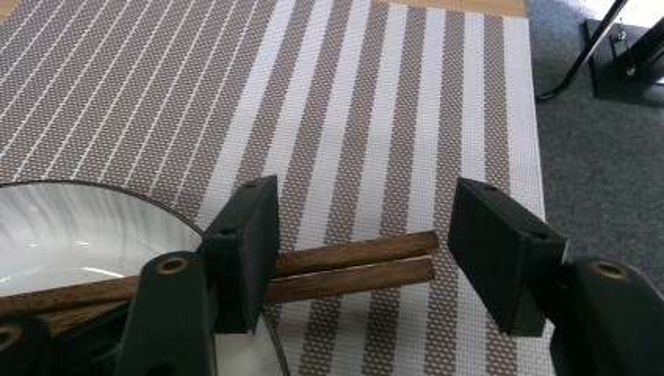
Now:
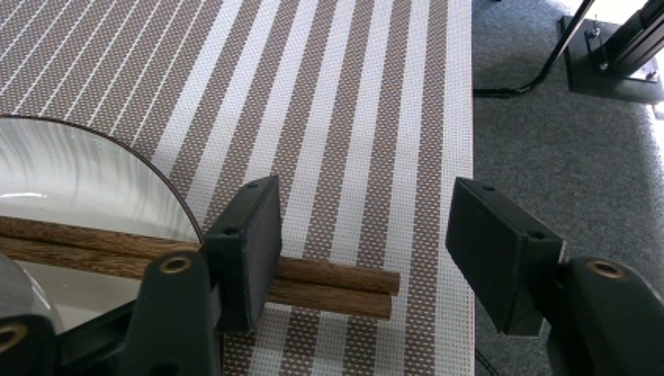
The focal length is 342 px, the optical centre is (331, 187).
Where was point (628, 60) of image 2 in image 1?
[657, 65]
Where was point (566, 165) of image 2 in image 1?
[591, 175]
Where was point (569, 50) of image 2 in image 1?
[593, 55]
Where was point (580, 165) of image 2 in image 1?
[606, 175]
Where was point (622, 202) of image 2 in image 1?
[653, 214]
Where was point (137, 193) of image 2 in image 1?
hidden
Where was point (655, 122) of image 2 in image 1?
out of view
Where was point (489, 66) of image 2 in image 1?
hidden
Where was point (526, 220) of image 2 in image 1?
on the gripper
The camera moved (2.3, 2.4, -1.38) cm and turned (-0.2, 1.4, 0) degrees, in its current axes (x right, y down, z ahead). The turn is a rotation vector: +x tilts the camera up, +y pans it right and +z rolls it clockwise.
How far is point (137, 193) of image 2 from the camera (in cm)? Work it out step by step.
In image 1: hidden, so can't triangulate
Estimated depth ≈ 13.1 cm
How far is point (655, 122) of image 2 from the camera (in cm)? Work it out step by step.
In image 1: out of view, so can't triangulate
Estimated depth ≈ 90.5 cm
